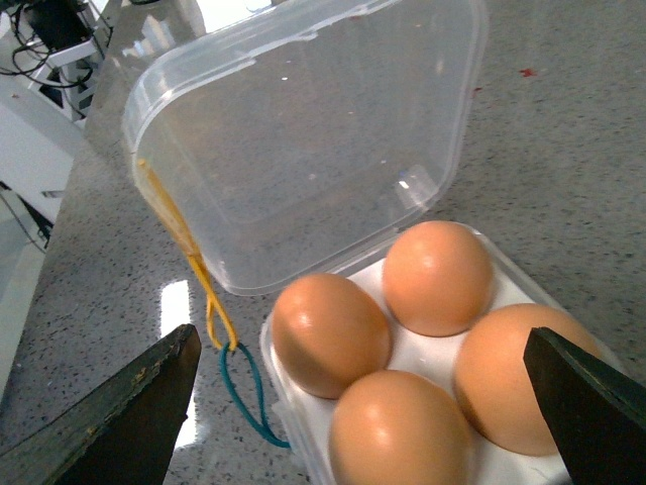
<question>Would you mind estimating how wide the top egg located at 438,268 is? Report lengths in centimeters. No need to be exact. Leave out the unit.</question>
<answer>4</answer>
